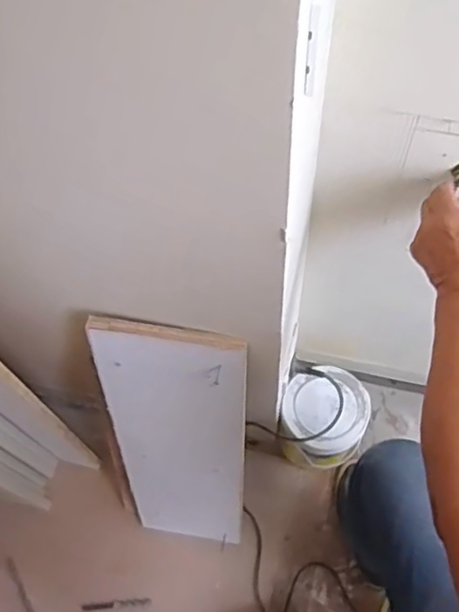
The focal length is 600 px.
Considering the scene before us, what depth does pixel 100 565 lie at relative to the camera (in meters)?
1.26

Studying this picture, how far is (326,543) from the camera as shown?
124.7cm

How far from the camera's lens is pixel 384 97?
2.101 feet

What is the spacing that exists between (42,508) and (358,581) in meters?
0.70

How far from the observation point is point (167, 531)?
4.144ft

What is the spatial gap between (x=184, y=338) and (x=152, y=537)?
661 mm

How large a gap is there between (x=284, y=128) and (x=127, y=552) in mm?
1106

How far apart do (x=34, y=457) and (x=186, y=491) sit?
1.303 ft

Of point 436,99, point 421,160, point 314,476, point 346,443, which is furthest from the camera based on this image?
point 314,476

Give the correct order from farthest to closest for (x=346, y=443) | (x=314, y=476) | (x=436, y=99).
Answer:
1. (x=314, y=476)
2. (x=346, y=443)
3. (x=436, y=99)

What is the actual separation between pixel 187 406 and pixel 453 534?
0.46m

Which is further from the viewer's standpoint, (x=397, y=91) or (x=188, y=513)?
(x=188, y=513)

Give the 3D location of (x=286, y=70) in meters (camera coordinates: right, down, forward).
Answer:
(0.033, -0.133, 0.361)

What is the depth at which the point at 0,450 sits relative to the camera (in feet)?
4.00

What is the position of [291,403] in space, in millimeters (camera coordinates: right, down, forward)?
(121, 193, 1169)

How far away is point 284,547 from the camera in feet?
4.09

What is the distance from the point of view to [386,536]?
0.82 meters

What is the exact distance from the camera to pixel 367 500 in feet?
2.86

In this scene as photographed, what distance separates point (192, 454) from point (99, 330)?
12.01 inches

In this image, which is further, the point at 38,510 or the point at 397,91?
the point at 38,510

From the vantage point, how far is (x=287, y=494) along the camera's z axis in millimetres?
1288

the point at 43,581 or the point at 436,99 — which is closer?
the point at 436,99

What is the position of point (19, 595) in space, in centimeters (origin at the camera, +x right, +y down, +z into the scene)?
(-45.4, 62.7, 126.7)
